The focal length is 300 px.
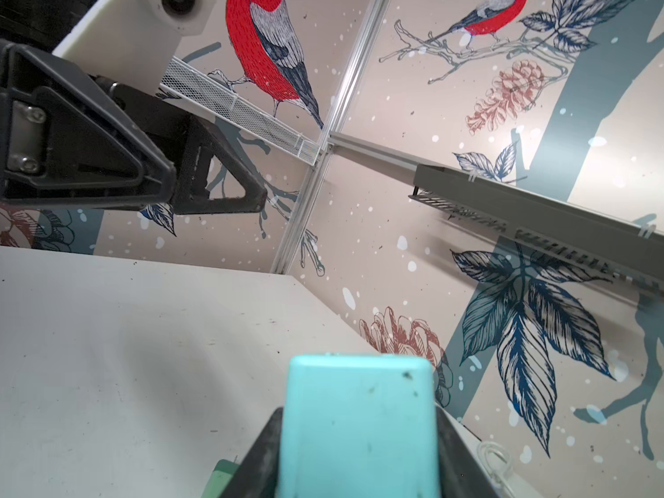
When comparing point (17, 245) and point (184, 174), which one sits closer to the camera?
point (184, 174)

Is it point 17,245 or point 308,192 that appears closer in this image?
point 17,245

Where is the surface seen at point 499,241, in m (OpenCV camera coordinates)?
(0.345, -0.014, 0.585)

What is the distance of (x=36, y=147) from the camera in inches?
5.91

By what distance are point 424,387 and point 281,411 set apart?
0.043 m

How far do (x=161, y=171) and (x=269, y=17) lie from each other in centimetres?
74.0

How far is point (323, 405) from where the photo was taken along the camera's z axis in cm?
7.7

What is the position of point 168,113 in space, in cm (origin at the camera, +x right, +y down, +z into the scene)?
(-10.4, -8.2, 20.3)

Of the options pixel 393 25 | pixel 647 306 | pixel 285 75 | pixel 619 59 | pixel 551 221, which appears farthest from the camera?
pixel 393 25

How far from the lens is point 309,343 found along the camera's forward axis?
606 millimetres

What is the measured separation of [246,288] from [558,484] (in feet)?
2.284

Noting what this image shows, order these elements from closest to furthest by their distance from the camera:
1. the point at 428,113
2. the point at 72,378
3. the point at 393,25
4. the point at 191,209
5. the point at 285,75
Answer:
the point at 191,209 → the point at 72,378 → the point at 428,113 → the point at 285,75 → the point at 393,25

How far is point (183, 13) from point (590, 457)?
720 millimetres

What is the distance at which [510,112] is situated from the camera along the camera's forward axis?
60.2cm

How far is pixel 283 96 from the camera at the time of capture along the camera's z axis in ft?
2.610

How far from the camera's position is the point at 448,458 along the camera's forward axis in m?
0.070

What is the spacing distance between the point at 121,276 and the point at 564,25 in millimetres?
955

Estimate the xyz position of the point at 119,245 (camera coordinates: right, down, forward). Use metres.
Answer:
(-0.457, -0.007, 0.694)

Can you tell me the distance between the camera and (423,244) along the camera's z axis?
0.693 m

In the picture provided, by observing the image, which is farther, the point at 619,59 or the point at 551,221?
the point at 619,59

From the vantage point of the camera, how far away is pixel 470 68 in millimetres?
671

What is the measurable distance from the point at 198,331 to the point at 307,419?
1.599ft

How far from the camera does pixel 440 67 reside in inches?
28.46
